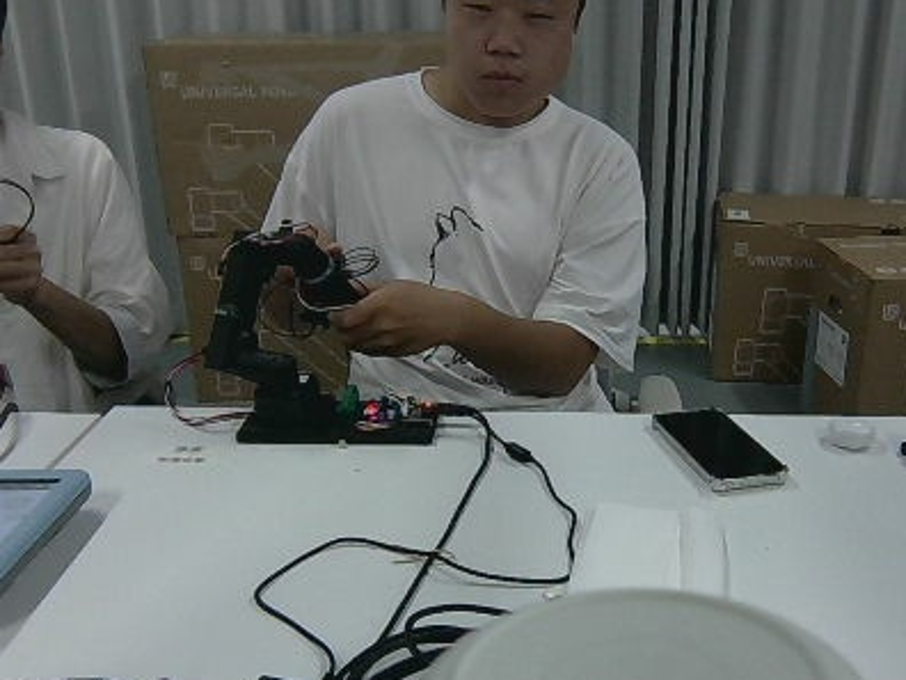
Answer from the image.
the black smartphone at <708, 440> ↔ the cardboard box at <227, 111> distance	80.7 inches
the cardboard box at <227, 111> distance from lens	105.3 inches
